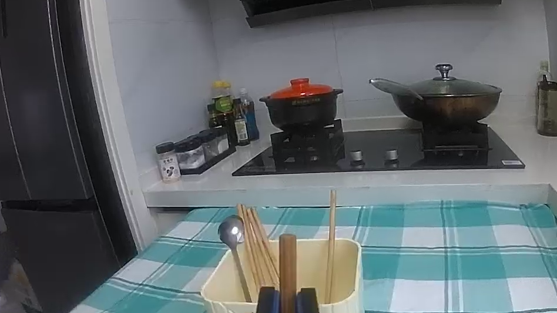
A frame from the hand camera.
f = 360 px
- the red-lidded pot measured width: 19.9 centimetres
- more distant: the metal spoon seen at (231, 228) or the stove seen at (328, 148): The stove
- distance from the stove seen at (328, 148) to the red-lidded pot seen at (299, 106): 14.4 centimetres
